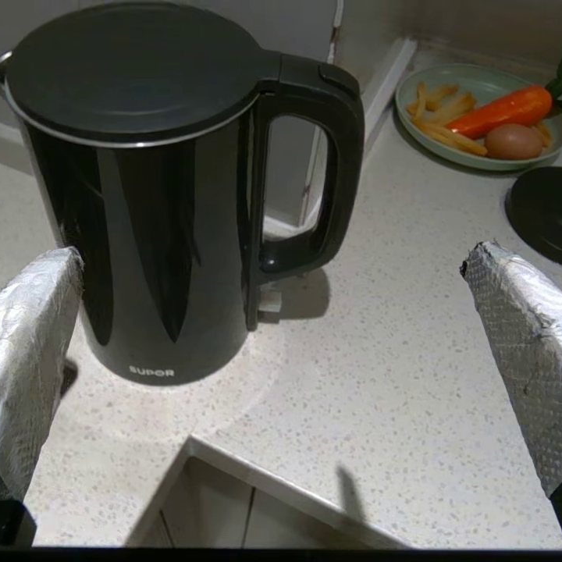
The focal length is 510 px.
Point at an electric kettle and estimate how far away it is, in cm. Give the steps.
Pixel: (154, 211)
Edges: (51, 227), (359, 104)
Size in pixels = √((359 - 51)² + (227 - 104)²) = 332 px
True size ≈ 18.5 cm
Depth = focal length · true size / size in pixels = 510 · 18.5 / 332 = 28.4 cm
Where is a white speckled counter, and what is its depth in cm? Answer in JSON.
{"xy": [354, 375], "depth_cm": 40.1}
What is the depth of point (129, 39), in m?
0.264
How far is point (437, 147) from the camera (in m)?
0.554
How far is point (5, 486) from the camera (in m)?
0.081
